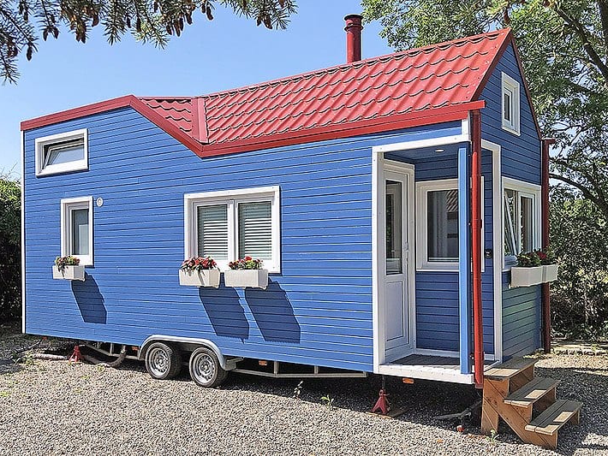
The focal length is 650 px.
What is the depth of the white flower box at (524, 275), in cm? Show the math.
Edges: (510, 277), (542, 276)
Physical size: about 35.5 cm
Apparent size = sqrt((542 - 510)^2 + (277 - 276)^2) = 32 px
Depth = focal length * physical size / apparent size = 650 * 35.5 / 32 = 721.1 cm
